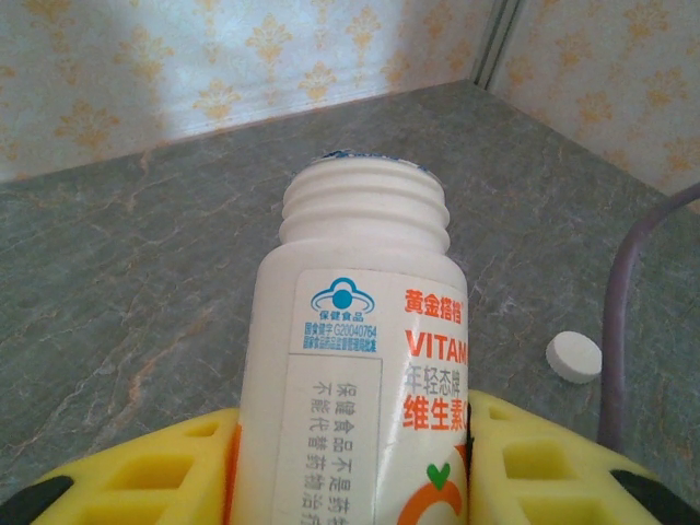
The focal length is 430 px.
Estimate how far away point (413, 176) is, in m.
0.081
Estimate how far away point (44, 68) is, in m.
0.386
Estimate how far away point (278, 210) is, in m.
0.442
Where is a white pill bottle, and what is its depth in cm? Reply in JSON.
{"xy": [353, 427], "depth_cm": 6.4}
